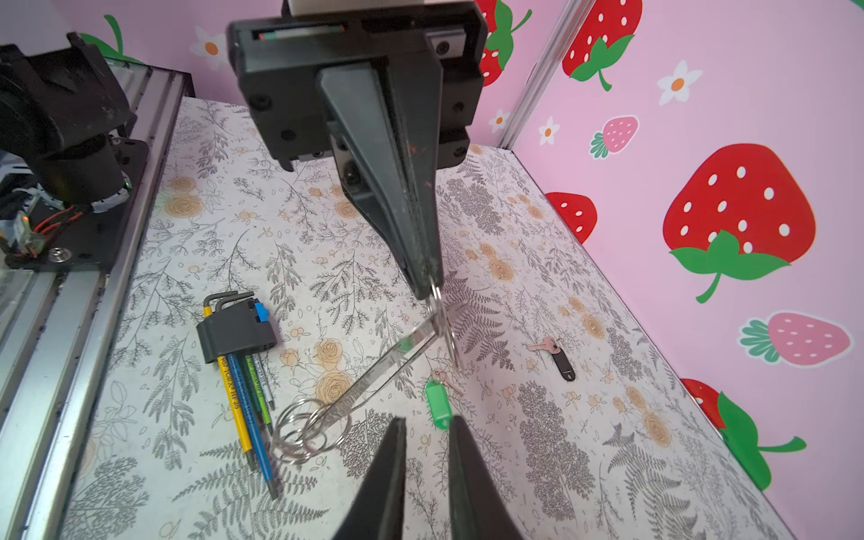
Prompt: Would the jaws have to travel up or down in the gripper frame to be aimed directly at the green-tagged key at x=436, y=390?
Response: down

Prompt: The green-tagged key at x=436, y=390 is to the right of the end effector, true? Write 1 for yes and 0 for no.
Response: 1

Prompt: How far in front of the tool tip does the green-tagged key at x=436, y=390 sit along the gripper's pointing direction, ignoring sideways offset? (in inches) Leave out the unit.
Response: 7

